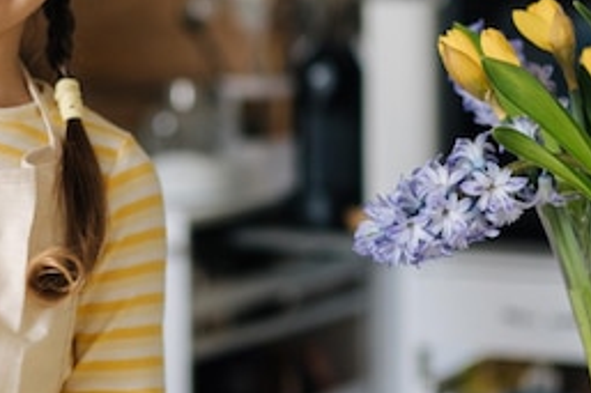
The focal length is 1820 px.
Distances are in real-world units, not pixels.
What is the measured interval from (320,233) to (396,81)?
272 millimetres

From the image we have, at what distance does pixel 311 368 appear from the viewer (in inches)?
116

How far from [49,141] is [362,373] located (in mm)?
1864

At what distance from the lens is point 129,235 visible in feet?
4.03

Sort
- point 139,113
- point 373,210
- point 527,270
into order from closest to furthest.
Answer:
1. point 373,210
2. point 527,270
3. point 139,113

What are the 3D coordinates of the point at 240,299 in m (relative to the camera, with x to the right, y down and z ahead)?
(-0.08, 0.16, 2.73)

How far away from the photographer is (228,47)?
323cm

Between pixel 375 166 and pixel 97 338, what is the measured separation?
4.98 feet

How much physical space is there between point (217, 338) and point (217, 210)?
20 centimetres

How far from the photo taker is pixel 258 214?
288 cm

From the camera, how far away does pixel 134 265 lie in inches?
48.4

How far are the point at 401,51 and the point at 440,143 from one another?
148 mm

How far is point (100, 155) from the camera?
1230 mm

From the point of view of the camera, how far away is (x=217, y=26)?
10.6ft

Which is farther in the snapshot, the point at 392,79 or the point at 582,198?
the point at 392,79

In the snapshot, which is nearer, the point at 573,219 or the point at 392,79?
the point at 573,219

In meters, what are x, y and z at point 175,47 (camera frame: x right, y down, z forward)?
(-0.22, -0.27, 3.32)

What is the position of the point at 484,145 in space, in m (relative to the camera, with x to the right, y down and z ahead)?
(0.12, -0.03, 1.12)

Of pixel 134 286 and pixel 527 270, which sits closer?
pixel 134 286

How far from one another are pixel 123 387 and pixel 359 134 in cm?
174

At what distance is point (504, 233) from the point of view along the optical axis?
2.61 m

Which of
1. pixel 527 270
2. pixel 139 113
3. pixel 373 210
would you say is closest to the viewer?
pixel 373 210

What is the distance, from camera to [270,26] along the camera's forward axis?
3.14 metres
